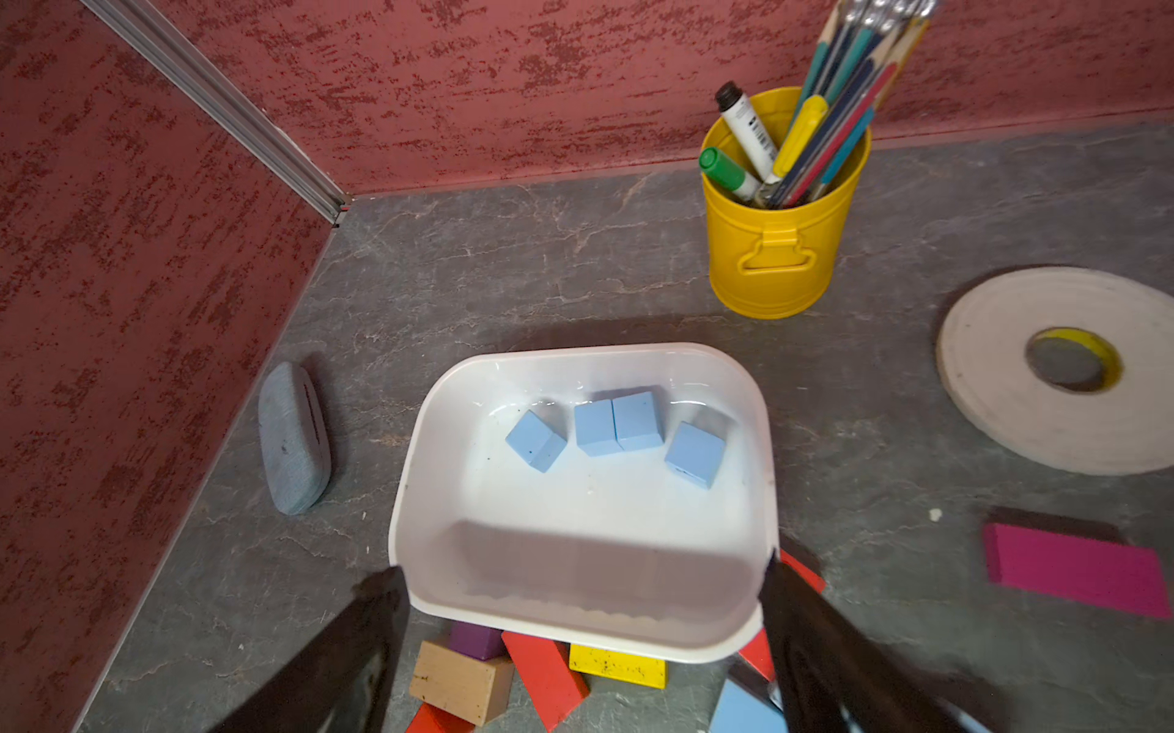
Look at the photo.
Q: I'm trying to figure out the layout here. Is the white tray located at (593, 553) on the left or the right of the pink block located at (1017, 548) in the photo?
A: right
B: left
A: B
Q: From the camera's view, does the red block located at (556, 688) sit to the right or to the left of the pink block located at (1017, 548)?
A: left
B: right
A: A
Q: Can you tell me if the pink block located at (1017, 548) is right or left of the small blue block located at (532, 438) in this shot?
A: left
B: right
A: B
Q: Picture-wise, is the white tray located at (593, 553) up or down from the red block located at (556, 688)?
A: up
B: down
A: A
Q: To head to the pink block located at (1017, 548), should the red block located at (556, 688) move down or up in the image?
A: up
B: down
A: A
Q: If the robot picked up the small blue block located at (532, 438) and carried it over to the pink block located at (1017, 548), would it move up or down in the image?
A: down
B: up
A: A
